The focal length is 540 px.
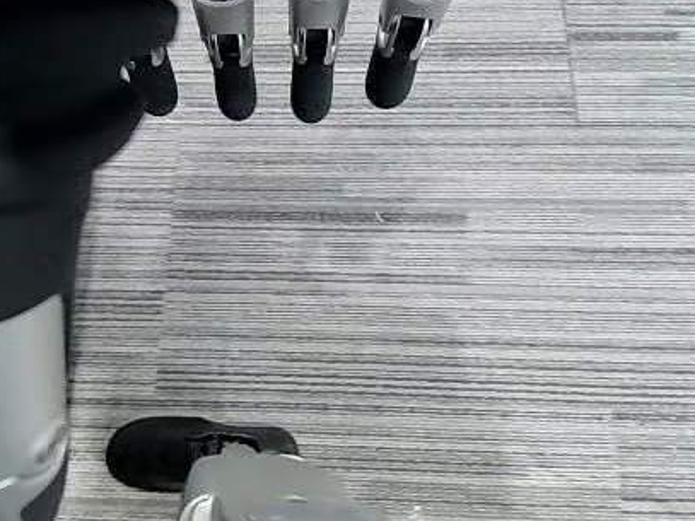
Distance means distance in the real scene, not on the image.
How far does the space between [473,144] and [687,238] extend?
235mm

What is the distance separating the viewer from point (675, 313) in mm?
605

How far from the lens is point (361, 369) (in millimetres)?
565

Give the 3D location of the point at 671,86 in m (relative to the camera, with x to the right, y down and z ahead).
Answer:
(0.357, -0.196, 0.656)

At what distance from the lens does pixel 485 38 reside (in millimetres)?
651

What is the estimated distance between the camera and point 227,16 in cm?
13.9

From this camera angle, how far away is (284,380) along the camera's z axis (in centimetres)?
55.7

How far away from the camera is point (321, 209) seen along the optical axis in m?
0.595

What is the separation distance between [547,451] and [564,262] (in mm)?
190

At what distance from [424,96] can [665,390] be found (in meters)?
0.387

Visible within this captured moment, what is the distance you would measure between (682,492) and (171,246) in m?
0.558

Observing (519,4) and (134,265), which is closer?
(134,265)

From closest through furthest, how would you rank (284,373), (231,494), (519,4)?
(231,494) < (284,373) < (519,4)

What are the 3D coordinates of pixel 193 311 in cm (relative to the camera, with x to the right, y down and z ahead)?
(-16.5, 5.5, 56.2)

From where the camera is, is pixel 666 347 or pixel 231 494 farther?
pixel 666 347

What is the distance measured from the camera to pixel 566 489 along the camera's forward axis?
22.20 inches

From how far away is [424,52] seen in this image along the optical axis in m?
0.641
